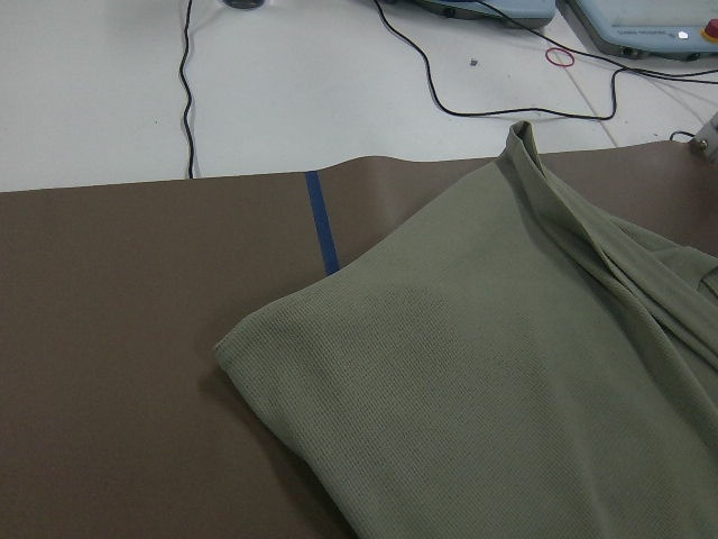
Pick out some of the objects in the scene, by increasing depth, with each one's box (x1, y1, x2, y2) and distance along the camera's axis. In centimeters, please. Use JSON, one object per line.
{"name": "green cloth", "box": [217, 124, 718, 539], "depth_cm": 34.7}
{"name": "blue tape strip", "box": [305, 171, 340, 275], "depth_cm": 39.0}

